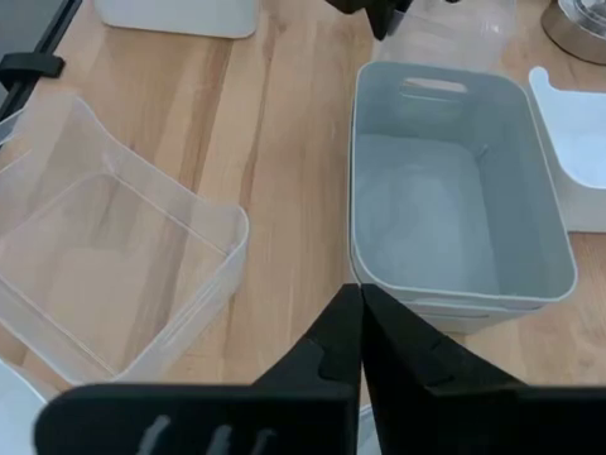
Operator: How far back from the lens is the point at (x=299, y=142), in inches? Tell me briefly.
Robot: That's 15.8 inches.
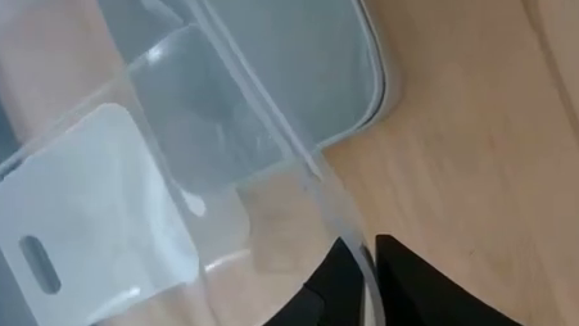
Operator: How far back from the lens is the point at (x=541, y=288), in inches? Tell me briefly.
Robot: That's 10.5 inches.
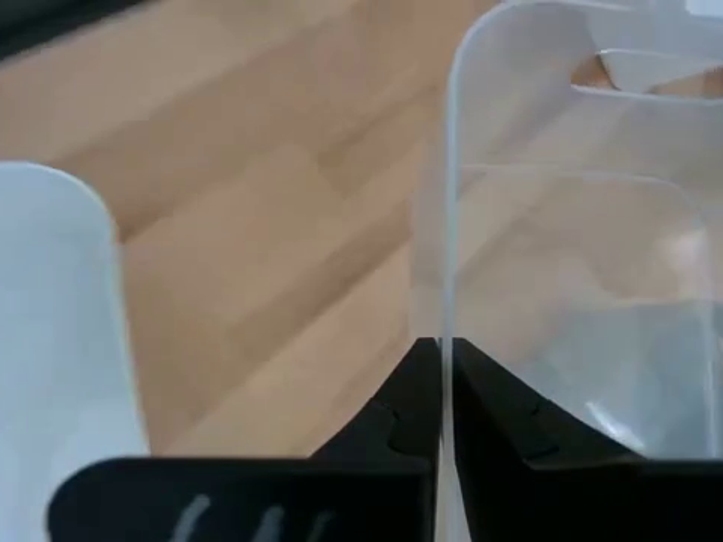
Operator: How far back from the lens is the point at (x=44, y=152), in inches? Tell me briefly.
Robot: That's 9.0 inches.
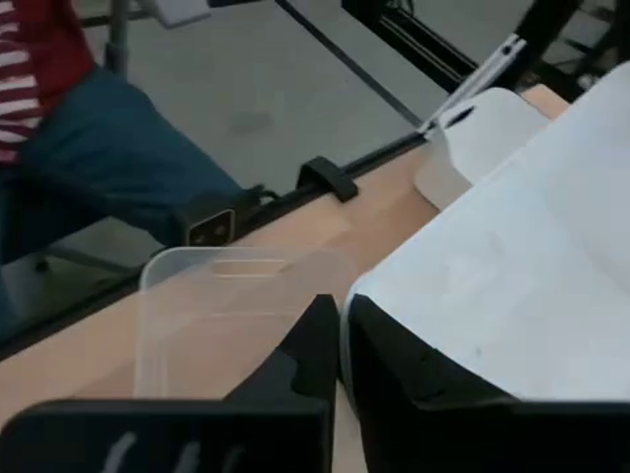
Operator: How far back from the lens is the point at (x=282, y=227), in inches? Tell me briefly.
Robot: That's 15.3 inches.
